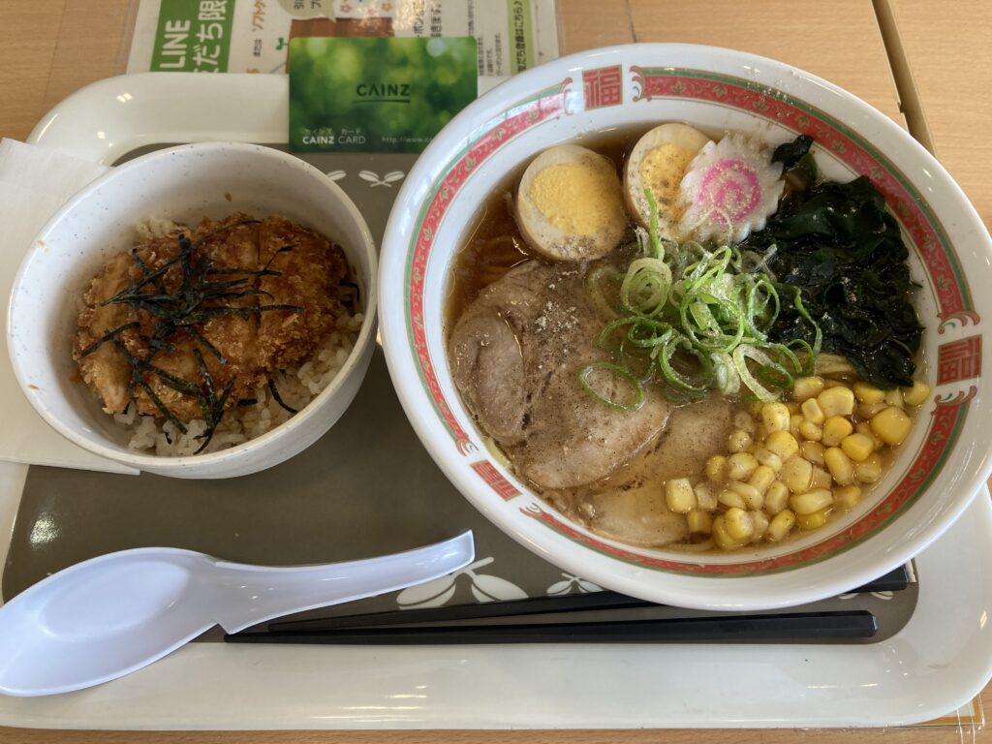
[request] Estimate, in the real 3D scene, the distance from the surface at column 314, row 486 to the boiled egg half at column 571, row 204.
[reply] ~14.2 cm.
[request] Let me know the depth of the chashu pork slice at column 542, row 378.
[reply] ~27.5 cm.
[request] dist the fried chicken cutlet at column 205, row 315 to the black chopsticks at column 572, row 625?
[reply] ~16.5 cm.
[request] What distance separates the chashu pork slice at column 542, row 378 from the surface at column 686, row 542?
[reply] ~7.6 cm.
